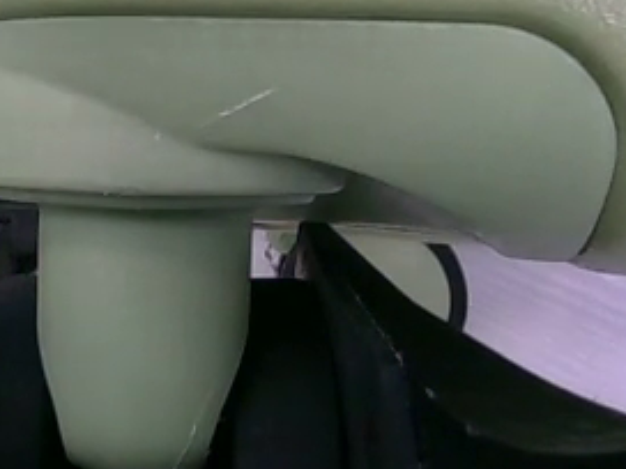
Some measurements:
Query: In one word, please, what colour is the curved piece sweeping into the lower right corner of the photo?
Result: Black
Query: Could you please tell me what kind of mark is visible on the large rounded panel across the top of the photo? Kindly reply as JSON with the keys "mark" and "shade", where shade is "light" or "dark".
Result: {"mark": "scratch", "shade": "light"}
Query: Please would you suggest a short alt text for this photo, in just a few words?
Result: Close-up of smooth greenish-grey molded parts
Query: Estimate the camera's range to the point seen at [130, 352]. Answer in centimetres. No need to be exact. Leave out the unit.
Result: 10
